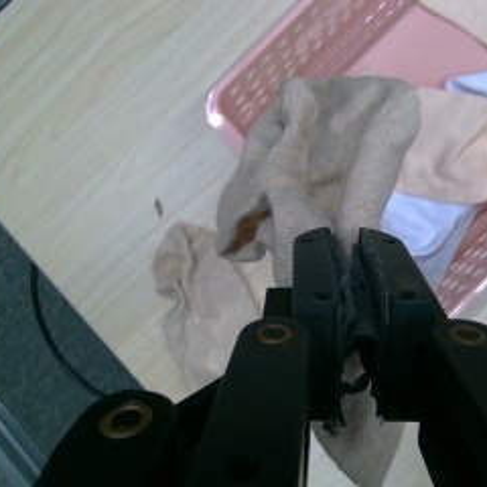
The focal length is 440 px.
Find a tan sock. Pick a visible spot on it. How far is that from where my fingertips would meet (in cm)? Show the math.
Where the fingertips would meet: at (343, 272), depth ~ 11.4 cm
Tan sock: at (457, 163), depth ~ 32.9 cm
Forward = object depth - fingertip depth = 32.9 - 11.4 = 21.5 cm
Right of the fingertips ~ 10.3 cm
Down from the fingertips ~ -6.8 cm
Distance = sqrt(forward**2 + right**2 + down**2) = sqrt(21.5**2 + 10.3**2 + (-6.8)**2) = 24.8 cm
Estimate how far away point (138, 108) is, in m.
0.37
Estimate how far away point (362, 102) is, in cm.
13.3
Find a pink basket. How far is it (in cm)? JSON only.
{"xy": [337, 37], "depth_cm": 35.0}
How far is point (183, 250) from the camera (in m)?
0.36
